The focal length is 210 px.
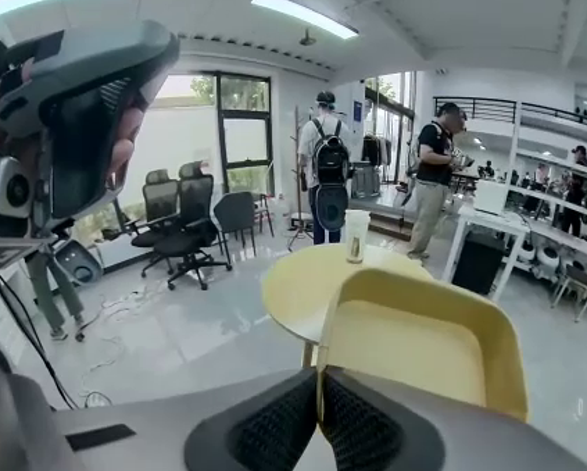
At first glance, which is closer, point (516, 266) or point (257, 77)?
point (516, 266)

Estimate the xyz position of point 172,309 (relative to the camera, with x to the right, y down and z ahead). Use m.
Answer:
(-1.085, 0.619, 1.679)

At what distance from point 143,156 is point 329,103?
2.56 metres

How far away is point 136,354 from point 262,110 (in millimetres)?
3845

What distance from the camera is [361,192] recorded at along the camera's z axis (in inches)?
180.91

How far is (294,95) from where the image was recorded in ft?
11.30

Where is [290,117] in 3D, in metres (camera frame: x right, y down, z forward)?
(-0.087, -2.089, 3.525)

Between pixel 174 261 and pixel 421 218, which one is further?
pixel 174 261

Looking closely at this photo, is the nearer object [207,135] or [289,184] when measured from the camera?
[207,135]

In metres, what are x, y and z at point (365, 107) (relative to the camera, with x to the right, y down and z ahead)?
(1.717, -3.275, 4.734)

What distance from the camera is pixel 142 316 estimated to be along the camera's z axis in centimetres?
158.4

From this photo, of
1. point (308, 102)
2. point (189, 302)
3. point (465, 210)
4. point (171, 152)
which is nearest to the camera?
point (465, 210)

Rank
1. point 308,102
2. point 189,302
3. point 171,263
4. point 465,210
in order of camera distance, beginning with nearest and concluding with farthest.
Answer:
point 465,210 → point 189,302 → point 171,263 → point 308,102

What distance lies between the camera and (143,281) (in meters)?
2.12

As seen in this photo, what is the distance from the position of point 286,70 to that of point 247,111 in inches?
38.67

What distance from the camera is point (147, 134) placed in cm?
260.0

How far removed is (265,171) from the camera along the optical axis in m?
3.91

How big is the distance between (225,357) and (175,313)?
0.72 m

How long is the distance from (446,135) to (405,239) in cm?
159.4

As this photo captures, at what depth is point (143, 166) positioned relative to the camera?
2.67 m

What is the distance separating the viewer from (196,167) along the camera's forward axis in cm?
206.2

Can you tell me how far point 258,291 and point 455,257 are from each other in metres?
2.02

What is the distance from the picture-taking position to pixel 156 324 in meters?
1.50
